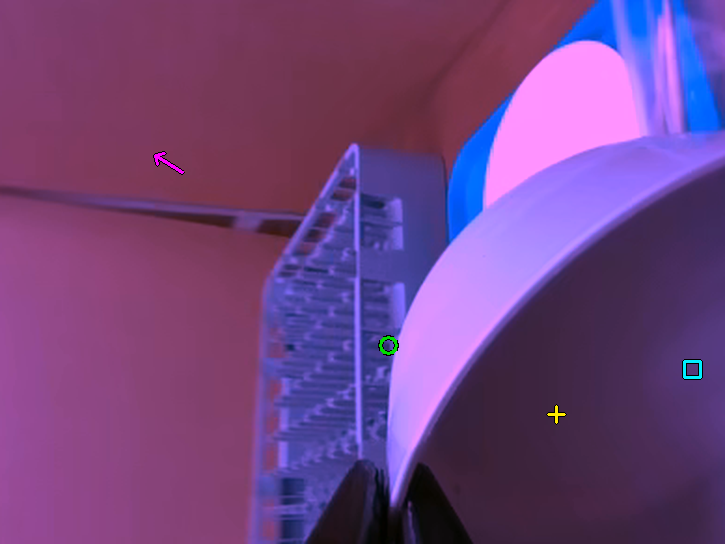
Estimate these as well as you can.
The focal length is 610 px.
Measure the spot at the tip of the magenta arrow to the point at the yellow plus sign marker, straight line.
About 0.88 meters.
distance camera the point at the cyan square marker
About 0.13 meters.
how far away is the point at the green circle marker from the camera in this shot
About 0.59 meters.
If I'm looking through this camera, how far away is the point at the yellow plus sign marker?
About 0.13 meters.
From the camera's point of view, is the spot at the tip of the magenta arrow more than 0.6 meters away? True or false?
True.
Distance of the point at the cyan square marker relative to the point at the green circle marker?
About 0.47 meters.
